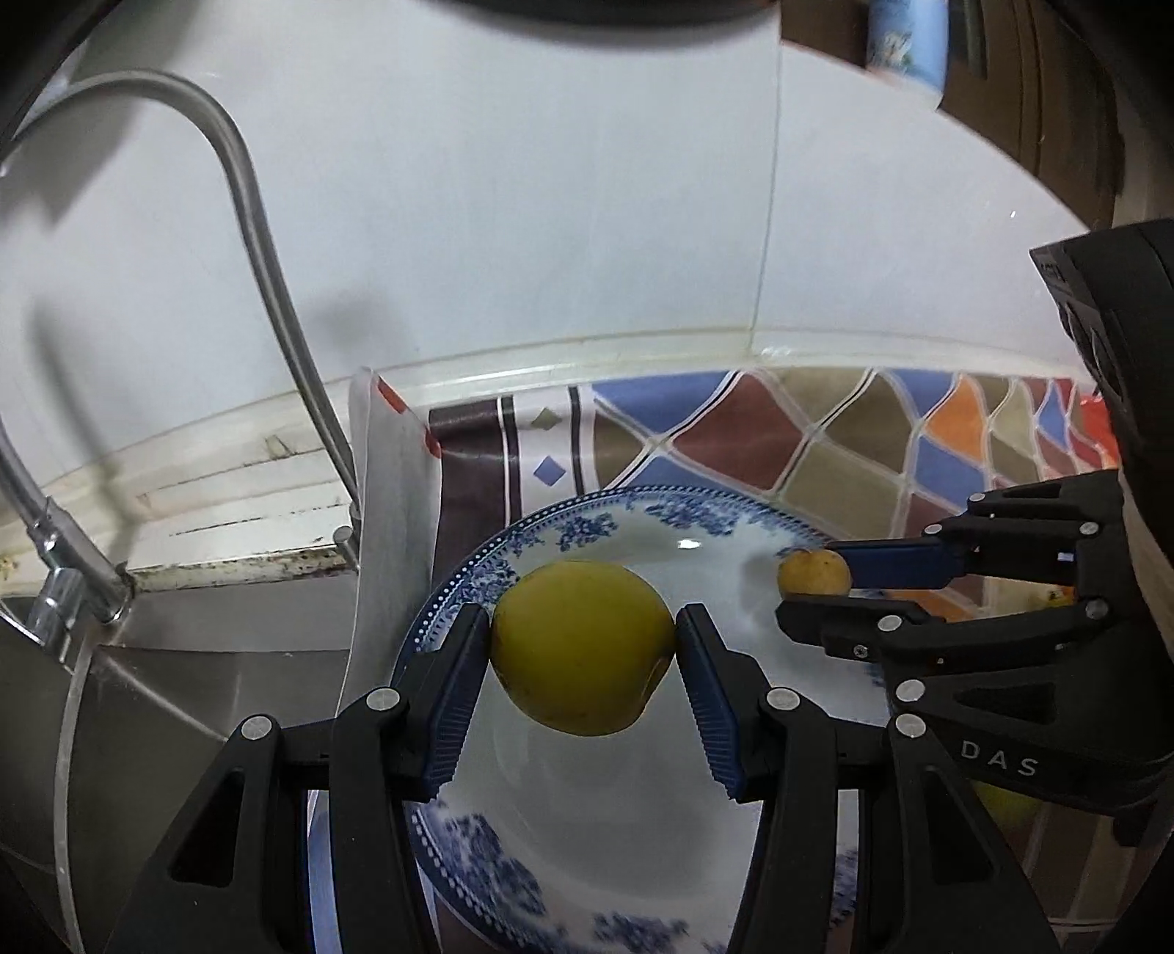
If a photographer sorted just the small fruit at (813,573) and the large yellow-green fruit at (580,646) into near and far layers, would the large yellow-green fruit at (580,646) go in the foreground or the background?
the foreground
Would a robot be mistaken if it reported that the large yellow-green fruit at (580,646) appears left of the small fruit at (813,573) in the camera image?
no
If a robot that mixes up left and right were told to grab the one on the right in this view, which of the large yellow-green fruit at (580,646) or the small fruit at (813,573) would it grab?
the large yellow-green fruit
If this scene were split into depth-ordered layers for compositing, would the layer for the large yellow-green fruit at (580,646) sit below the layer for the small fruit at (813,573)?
no
